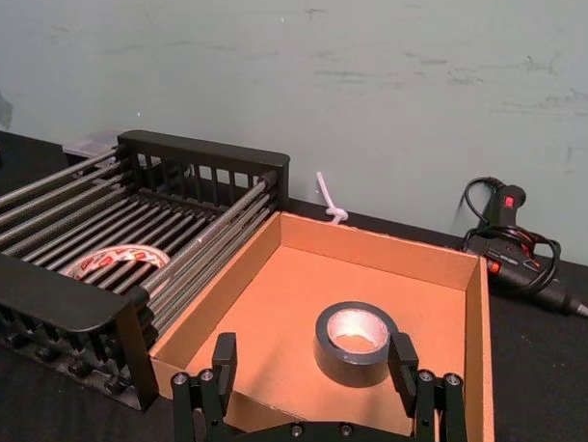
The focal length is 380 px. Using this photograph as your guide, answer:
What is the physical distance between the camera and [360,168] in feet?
1.474

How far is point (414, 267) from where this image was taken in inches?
14.02

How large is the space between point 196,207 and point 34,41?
0.402 metres

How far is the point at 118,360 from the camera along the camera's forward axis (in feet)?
0.748

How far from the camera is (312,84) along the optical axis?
428 mm

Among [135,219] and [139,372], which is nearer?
[139,372]

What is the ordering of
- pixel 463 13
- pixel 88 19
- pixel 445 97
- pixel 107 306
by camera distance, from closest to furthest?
pixel 107 306 → pixel 463 13 → pixel 445 97 → pixel 88 19

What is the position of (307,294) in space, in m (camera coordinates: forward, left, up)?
(0.340, -0.013, -0.066)

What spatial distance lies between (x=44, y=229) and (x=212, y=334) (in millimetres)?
211

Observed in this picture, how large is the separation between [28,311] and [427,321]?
27.9cm

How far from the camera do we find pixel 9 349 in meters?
0.282

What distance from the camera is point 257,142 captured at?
19.39 inches

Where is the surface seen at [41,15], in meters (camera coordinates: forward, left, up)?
(0.553, 0.361, 0.294)

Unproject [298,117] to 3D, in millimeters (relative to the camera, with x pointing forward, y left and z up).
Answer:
(454, -5, 123)

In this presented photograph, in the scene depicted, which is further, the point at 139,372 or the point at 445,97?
the point at 445,97

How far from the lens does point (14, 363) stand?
27.5 cm

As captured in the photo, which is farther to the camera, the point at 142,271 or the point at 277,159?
the point at 277,159

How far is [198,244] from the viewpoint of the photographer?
271 millimetres

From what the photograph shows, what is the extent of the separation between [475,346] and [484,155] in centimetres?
21.2

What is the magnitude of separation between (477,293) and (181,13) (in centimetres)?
44.5

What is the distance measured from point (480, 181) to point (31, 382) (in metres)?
0.434

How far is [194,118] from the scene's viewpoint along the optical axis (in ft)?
1.699

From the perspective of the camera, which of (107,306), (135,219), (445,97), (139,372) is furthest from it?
(135,219)
